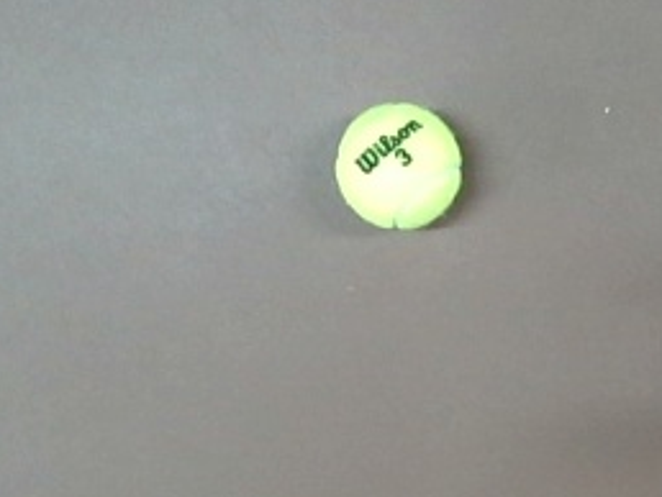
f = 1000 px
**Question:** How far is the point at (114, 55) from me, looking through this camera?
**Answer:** Roughly 62.4 cm from the viewpoint.

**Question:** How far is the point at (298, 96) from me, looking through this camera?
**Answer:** Roughly 60.8 cm from the viewpoint.

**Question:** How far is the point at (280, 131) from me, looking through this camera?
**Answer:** Roughly 61.1 cm from the viewpoint.

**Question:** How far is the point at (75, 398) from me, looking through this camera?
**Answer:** Roughly 64.4 cm from the viewpoint.

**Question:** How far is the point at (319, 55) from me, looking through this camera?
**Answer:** Roughly 60.4 cm from the viewpoint.

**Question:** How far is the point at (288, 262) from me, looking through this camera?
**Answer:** Roughly 61.5 cm from the viewpoint.

